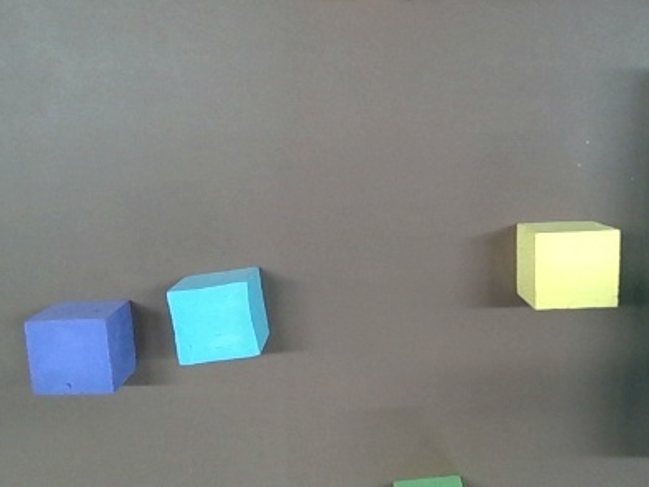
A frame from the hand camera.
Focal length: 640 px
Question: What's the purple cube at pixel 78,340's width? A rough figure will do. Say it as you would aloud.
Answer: eight centimetres

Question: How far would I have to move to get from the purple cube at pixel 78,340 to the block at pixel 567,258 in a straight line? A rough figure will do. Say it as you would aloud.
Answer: thirty-seven centimetres

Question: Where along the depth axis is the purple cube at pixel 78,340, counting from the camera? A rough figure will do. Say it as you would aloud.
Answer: forty-eight centimetres

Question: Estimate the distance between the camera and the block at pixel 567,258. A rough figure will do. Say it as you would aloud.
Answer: forty-seven centimetres

